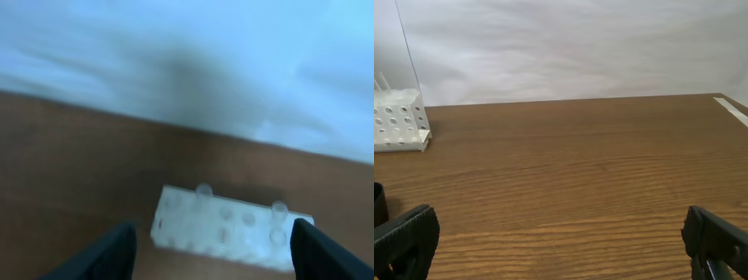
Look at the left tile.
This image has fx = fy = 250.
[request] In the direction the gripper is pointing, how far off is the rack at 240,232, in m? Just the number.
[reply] 0.132
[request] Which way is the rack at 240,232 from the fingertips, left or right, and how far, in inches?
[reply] right by 0.9
